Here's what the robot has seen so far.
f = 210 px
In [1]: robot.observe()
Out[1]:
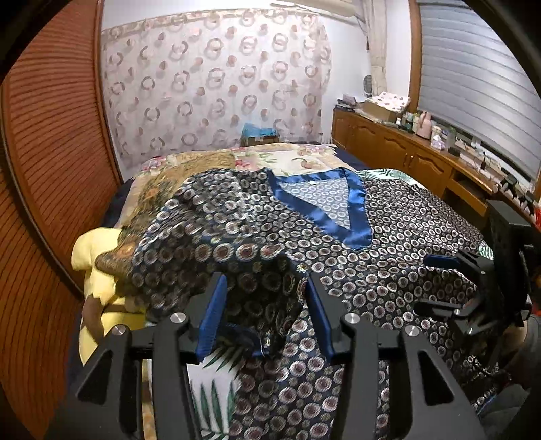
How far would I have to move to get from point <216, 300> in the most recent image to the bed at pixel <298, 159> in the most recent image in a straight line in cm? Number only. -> 127.5
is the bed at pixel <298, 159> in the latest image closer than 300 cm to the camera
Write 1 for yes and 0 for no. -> 1
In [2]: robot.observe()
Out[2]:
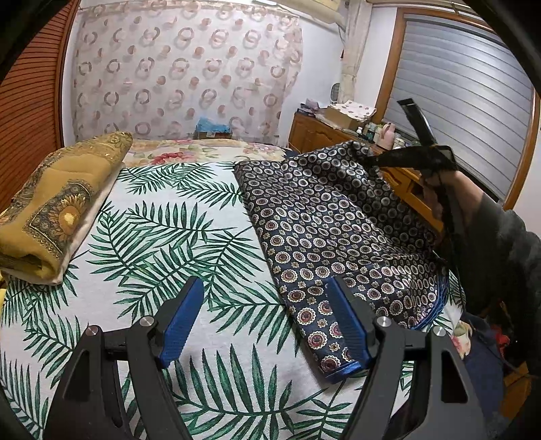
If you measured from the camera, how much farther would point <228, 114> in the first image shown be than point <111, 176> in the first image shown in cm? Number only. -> 87.4
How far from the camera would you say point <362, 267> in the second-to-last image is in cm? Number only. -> 26.6
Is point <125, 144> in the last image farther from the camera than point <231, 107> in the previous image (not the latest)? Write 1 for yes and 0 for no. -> 0
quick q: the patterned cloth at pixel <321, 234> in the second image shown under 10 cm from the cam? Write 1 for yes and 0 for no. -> 0
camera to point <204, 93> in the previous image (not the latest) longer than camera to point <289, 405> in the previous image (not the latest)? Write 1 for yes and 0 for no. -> 1
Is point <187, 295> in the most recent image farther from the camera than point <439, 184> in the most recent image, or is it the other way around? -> point <439, 184> in the most recent image
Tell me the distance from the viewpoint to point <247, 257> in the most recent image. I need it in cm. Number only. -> 22.5
